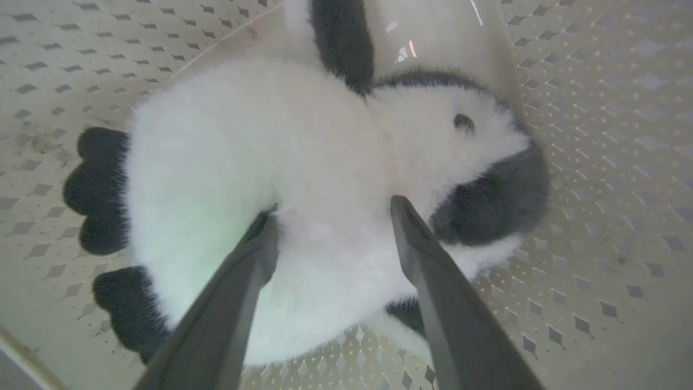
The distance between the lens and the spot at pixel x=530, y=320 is 135 mm.
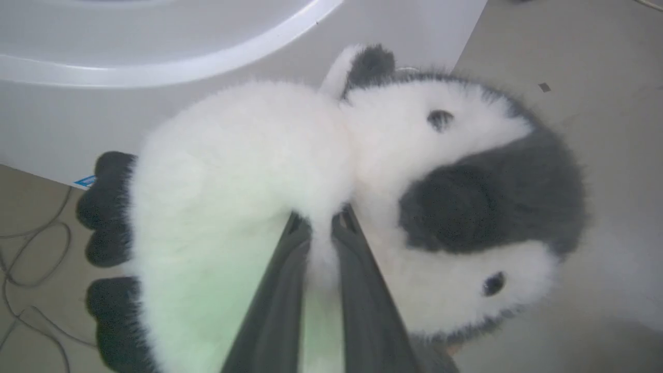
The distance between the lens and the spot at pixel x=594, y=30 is 501 mm.
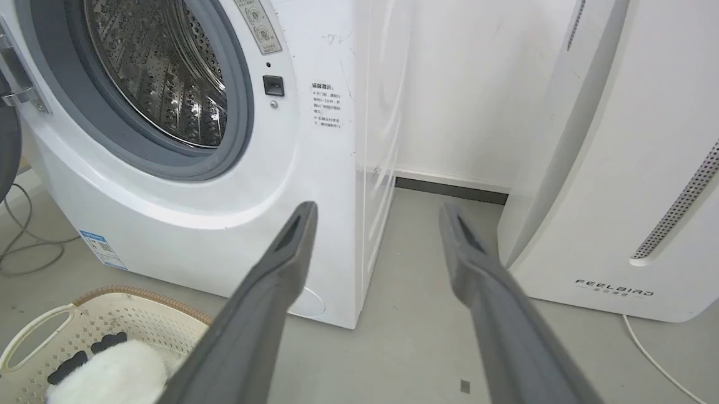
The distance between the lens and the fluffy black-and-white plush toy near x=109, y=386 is 435 mm.
